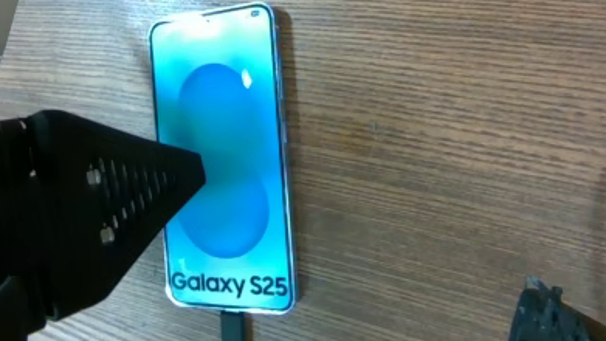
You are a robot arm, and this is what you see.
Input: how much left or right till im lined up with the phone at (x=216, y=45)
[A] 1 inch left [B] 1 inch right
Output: [A]
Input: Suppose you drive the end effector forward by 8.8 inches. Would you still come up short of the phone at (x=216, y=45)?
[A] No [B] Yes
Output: [A]
